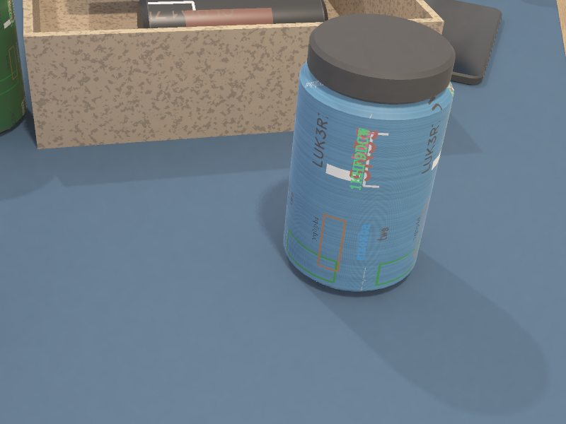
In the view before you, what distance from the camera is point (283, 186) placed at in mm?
486

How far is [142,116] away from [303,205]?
0.159 meters

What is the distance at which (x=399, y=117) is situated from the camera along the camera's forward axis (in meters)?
0.348

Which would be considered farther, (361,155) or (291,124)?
(291,124)

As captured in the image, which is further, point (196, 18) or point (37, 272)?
point (196, 18)

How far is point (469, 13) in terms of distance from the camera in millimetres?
707

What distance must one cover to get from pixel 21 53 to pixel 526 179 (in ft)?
1.230

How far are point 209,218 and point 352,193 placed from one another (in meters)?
0.112

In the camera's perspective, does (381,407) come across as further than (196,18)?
No

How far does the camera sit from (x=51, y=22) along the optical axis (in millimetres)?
640

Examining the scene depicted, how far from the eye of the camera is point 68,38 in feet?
1.512

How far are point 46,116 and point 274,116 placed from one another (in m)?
0.144

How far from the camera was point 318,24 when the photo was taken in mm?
499

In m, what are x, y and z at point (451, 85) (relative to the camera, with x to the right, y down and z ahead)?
(0.078, -0.059, 0.374)

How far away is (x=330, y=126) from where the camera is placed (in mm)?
357

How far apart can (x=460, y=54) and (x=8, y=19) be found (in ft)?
1.130

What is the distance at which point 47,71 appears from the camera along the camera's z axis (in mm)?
470

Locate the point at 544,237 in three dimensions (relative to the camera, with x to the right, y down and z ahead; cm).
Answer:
(15.1, 1.5, 46.5)

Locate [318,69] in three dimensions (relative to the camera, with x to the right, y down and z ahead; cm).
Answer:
(1.6, -6.3, 35.4)

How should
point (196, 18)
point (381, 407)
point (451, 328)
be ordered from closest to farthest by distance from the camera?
1. point (381, 407)
2. point (451, 328)
3. point (196, 18)

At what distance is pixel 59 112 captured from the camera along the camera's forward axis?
19.19 inches

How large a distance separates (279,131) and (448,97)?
0.620ft

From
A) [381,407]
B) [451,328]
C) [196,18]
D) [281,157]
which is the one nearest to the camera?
[381,407]
